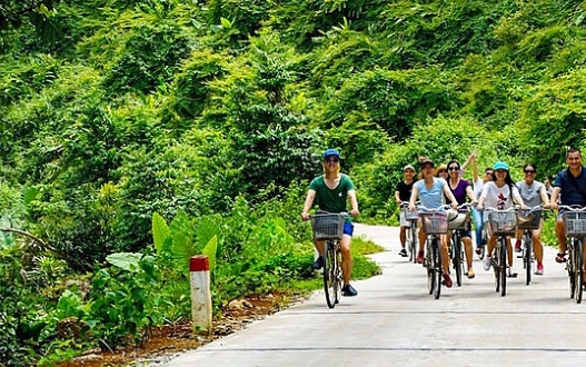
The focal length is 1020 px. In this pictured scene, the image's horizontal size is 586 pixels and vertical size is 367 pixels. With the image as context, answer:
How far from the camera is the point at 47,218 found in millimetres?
23748

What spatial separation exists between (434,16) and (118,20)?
18.3 m

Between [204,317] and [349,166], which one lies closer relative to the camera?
[204,317]

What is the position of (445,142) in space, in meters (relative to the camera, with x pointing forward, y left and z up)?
(32.00, -4.79, 1.27)

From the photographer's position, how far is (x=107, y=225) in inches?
905

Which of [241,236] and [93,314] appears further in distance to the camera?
[241,236]

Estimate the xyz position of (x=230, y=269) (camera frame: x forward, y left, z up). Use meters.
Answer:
(15.86, 0.95, -1.32)

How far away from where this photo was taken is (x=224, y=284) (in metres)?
15.0

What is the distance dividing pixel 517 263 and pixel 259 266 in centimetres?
531

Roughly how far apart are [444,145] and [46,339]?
21067 millimetres

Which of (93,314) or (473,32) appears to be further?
(473,32)

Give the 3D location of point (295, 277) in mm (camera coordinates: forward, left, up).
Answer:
(17068, -42, -1552)

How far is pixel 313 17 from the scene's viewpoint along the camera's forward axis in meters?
44.7

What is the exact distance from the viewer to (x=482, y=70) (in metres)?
35.8

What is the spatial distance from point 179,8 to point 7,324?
37.9 m

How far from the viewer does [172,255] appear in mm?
14989

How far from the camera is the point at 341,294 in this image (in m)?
14.6

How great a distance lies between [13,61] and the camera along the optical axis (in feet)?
177

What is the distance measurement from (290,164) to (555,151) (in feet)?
24.6

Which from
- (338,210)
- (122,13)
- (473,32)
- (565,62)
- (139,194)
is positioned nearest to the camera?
(338,210)

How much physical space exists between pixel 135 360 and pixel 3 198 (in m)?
21.8

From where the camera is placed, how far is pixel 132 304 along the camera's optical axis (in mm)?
10902

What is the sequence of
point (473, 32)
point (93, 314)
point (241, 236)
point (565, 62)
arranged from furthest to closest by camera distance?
point (473, 32) > point (565, 62) > point (241, 236) > point (93, 314)
